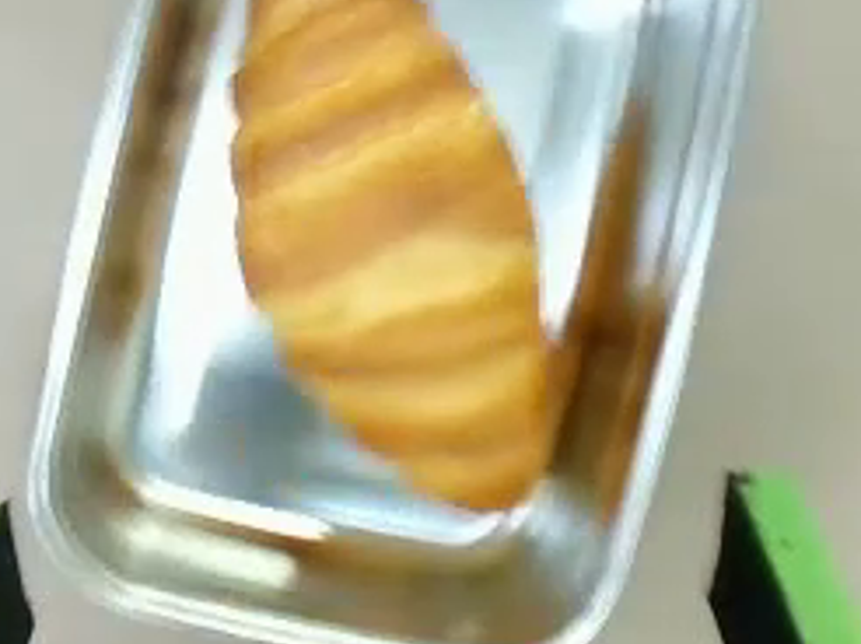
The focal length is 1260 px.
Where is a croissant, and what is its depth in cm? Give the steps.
Location: (390, 264)
Edges: (239, 228), (525, 197)
Apparent size = √((525 - 239)² + (228 - 197)²) = 288 px
Real size ≈ 6.2 cm
Distance = focal length · real size / apparent size = 1260 · 6.2 / 288 = 27.1 cm
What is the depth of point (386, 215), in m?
0.261
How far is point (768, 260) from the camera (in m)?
0.315
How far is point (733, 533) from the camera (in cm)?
14.0
